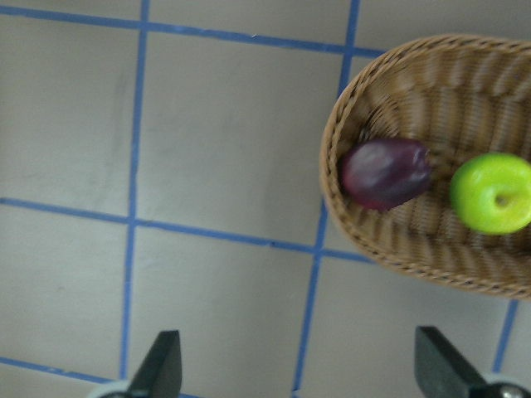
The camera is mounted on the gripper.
Input: For alignment with the dark maroon apple seen at [384, 172], how should the TCP move sideways and vertically in the tool frame? Measure in mm. Answer in a sentence.
Output: The horizontal and vertical correction to target the dark maroon apple seen at [384, 172] is 103 mm to the right and 59 mm up.
Input: How far must the end effector move forward until its tips are level with the lime green apple seen at [491, 186]? Measure in mm. Answer in a sentence.
Output: The gripper's remaining advance to be level with the lime green apple seen at [491, 186] is 229 mm.
Input: What is the lateral distance, with direction, from the gripper tips to the lime green apple seen at [491, 186]? Measure in mm. Answer in a sentence.
Output: Measured left/right from the fingertips, the lime green apple seen at [491, 186] sits 210 mm to the right.
Input: gripper pushed 420 mm where it points... still short of the dark maroon apple seen at [384, 172]?
Output: no
Input: For the hand to aim right at the lime green apple seen at [491, 186], up or down according to its camera? Answer in a sentence.
Output: Judging by the wrist camera, the tool tip reaches alignment with the lime green apple seen at [491, 186] by moving up.
